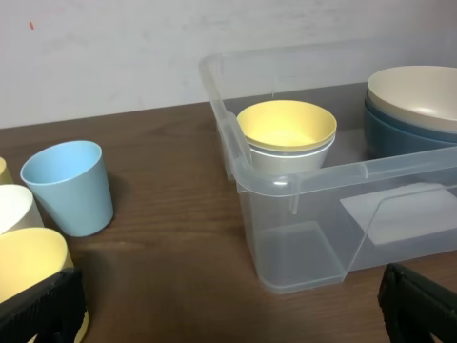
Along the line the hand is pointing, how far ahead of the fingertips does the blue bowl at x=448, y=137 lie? About 21.5 centimeters, forward only.
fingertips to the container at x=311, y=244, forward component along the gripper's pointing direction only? 11.1 centimeters along the approach axis.
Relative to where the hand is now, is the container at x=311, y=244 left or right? Hmm, right.
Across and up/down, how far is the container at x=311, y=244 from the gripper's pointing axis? You'd move 6.4 centimeters to the right and 7.6 centimeters down.
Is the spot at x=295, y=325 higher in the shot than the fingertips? No.
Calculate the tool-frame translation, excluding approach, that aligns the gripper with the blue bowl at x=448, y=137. Aligning the claw with the blue bowl at x=448, y=137 in the end effector's frame takes 22.0 centimeters to the right and 3.0 centimeters down.
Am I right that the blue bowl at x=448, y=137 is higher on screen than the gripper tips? Yes.
